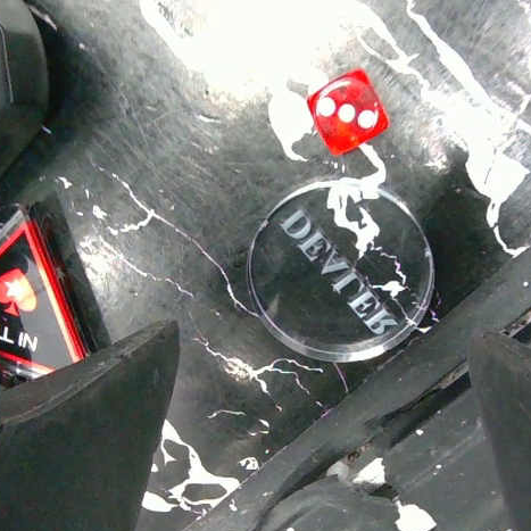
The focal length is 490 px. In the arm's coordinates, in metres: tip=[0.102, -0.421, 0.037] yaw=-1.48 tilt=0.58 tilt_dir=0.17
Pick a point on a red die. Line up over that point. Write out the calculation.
Red die: at (346, 107)
Spot straight below the gripper: (324, 316)
Error right in the image: about 0.007 m
Error up in the image: about 0.066 m
Image right, in the arm's axes = (cos(yaw), sin(yaw)) = (cos(-1.48), sin(-1.48)) = (0.091, -0.996)
Image up, in the arm's axes = (-sin(yaw), cos(yaw)) = (0.996, 0.091)
Move = error right * image right + error up * image up = 0.007 * (0.091, -0.996) + 0.066 * (0.996, 0.091) = (0.066, -0.001) m
Goal = tip + move = (0.102, -0.421) + (0.066, -0.001) = (0.168, -0.422) m
Distance to move = sqrt(0.066^2 + (-0.001)^2) = 0.066 m
Lined up already (within 0.02 m)? 0.066 >= 0.02, so no
